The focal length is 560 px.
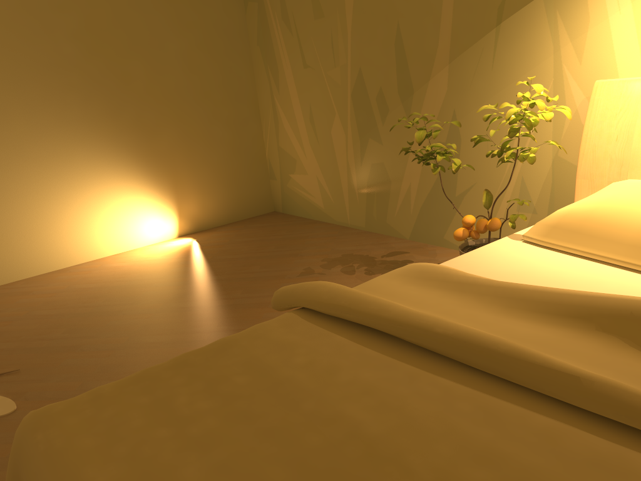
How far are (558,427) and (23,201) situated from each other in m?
3.61

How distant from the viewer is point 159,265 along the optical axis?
11.9 ft

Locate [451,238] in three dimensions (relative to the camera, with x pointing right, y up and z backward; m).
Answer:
(0.76, 0.01, -3.22)

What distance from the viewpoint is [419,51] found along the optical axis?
120 inches

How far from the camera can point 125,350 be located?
2435 mm

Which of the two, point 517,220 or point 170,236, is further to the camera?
point 170,236

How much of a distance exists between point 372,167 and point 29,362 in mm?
2236

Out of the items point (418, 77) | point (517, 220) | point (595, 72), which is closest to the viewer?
point (595, 72)

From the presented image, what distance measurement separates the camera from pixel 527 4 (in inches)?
97.6

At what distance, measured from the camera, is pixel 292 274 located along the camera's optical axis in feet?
10.3

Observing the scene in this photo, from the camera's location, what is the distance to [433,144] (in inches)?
97.8

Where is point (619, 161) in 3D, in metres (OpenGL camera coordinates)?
(1.16, 0.31, -2.16)

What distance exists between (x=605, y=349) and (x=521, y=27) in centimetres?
185

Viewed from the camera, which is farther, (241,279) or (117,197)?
(117,197)

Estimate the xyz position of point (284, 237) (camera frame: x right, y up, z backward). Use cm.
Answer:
(-25, 2, -393)

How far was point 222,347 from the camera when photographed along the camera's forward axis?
1.37 metres

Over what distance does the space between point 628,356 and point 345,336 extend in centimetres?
61

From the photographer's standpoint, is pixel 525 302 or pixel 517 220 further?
pixel 517 220

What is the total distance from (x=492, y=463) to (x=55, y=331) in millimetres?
2460

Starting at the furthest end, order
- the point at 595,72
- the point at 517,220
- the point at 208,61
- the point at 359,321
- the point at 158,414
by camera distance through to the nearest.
the point at 208,61 > the point at 517,220 > the point at 595,72 > the point at 359,321 > the point at 158,414

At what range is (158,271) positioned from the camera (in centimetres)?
350

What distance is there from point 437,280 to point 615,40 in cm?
140

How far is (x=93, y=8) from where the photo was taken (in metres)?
3.70
